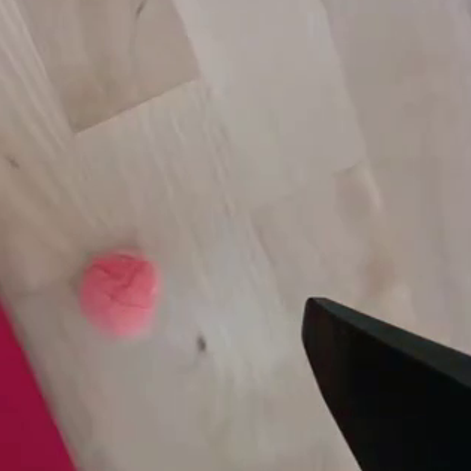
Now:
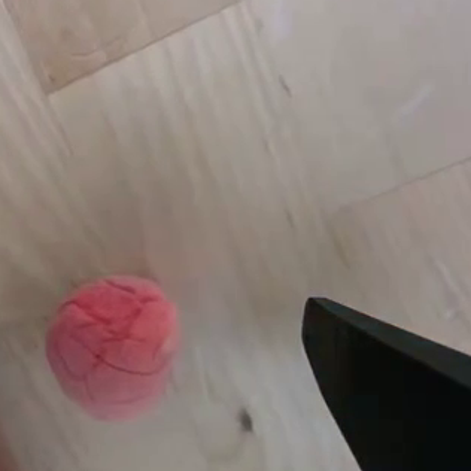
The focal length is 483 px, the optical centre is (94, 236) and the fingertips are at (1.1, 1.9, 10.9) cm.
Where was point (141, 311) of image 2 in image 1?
[138, 269]
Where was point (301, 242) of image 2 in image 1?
[235, 228]
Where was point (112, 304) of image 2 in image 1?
[120, 266]
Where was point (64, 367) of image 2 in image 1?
[90, 305]
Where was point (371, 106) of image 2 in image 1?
[276, 144]
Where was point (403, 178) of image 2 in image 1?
[294, 187]
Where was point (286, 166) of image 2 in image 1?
[227, 182]
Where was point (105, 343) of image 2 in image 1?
[116, 289]
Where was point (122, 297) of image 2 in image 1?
[126, 261]
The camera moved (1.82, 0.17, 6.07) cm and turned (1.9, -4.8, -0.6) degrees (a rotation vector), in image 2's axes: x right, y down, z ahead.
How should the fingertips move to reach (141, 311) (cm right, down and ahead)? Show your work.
In image 1: (138, 269)
Lens distortion: small
Corrected for the turn = (138, 269) rotated by (-1.9, 4.8, 0.6) degrees = (179, 286)
Parallax in x = 179 - 141 = 38 px
Pixels from centre = 179 - 94 = 85 px
Depth = (focal length · move right - pixels from centre · move ahead) / parallax = (483 · 1.82 - 85 · 6.07) / 38 = (879.06 - 515.95) / 38 = 363.11 / 38 = 9.6 cm
Right of the camera = (x - centre x) · depth / focal length = (141 - 94) · 9.6 / 483 = 0.9 cm
Down from the camera = (y - centre y) · depth / focal length = (311 - 236) · 9.6 / 483 = 1.5 cm
From the fingertips = (right, down, depth) - fingertips = (0.9, 1.5, 9.6) - (1.1, 1.9, 10.9) = (-0.2, -0.4, -1.3) cm
Between the fingers? yes
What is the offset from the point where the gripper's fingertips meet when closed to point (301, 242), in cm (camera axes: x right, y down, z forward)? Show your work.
In image 1: (235, 228)
Lens distortion: small
Corrected for the turn = (235, 228) rotated by (-1.9, 4.8, 0.6) degrees = (280, 246)
Parallax in x = 280 - 301 = -21 px
Pixels from centre = 280 - 94 = 186 px
Depth = (focal length · move right - pixels from centre · move ahead) / parallax = (483 · 1.82 - 186 · 6.07) / (-21) = (879.06 - 1129.02) / (-21) = -249.96 / (-21) = 11.9 cm
Right of the camera = (x - centre x) · depth / focal length = (301 - 94) · 11.9 / 483 = 5.1 cm
Down from the camera = (y - centre y) · depth / focal length = (242 - 236) · 11.9 / 483 = 0.1 cm
From the fingertips = (right, down, depth) - fingertips = (5.1, 0.1, 11.9) - (1.1, 1.9, 10.9) = (4.0, -1.8, 1.0) cm
Between the fingers? no
